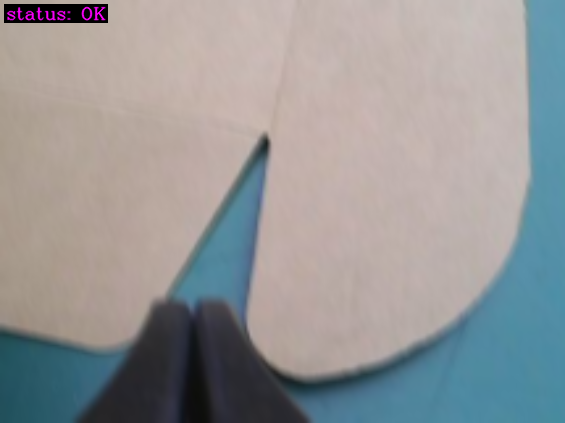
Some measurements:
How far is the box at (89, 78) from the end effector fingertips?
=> 6.3 inches
